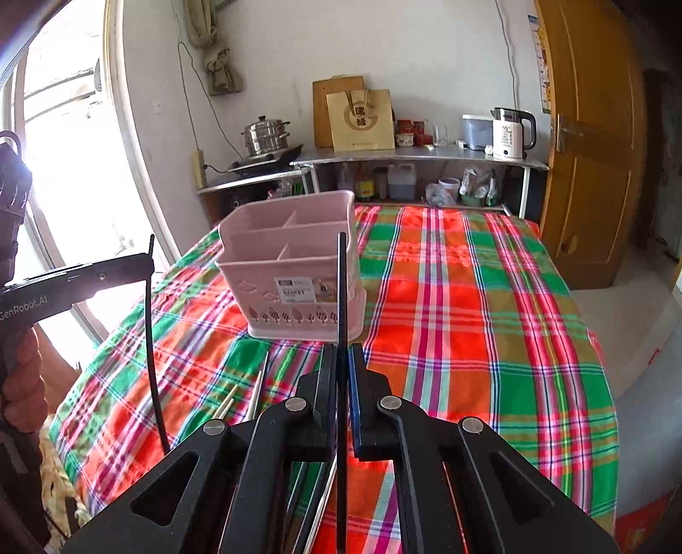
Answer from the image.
Query: Farther one, the spot at pixel [495, 223] or the spot at pixel [549, 224]? Tell me briefly.
Result: The spot at pixel [549, 224], it's more distant.
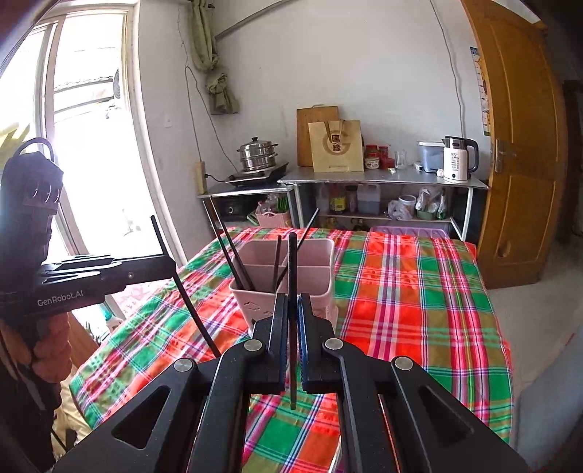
Query: Farther one, the spot at pixel [100, 191] or the spot at pixel [327, 181]? Tell me briefly.
Result: The spot at pixel [100, 191], it's more distant.
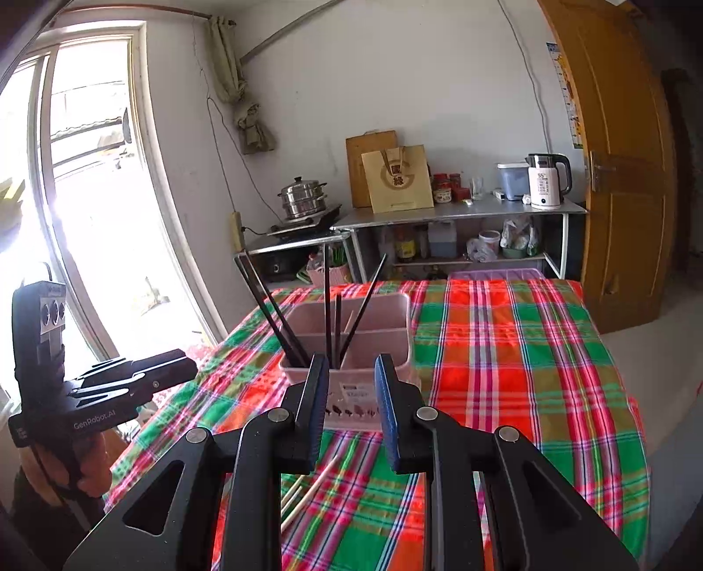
Query: Farther one, the spot at pixel [333, 75] or the spot at pixel [150, 196]? Tell me briefly.
Result: The spot at pixel [333, 75], it's more distant.
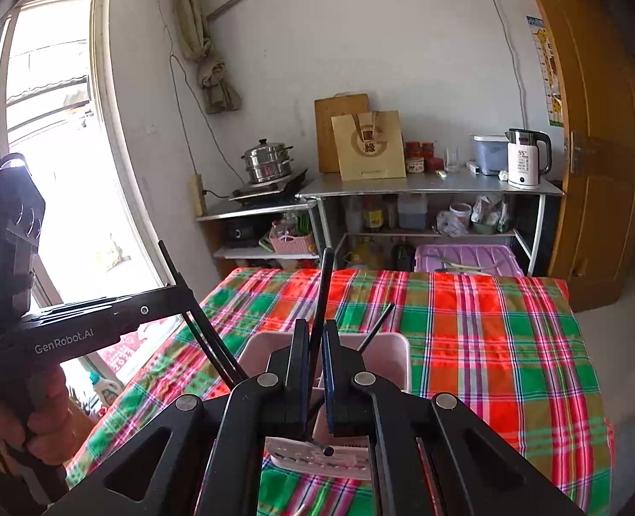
Query: Farther one, the spot at pixel [281, 280] or the spot at pixel [158, 198]? Tell me briefly.
Result: The spot at pixel [158, 198], it's more distant.
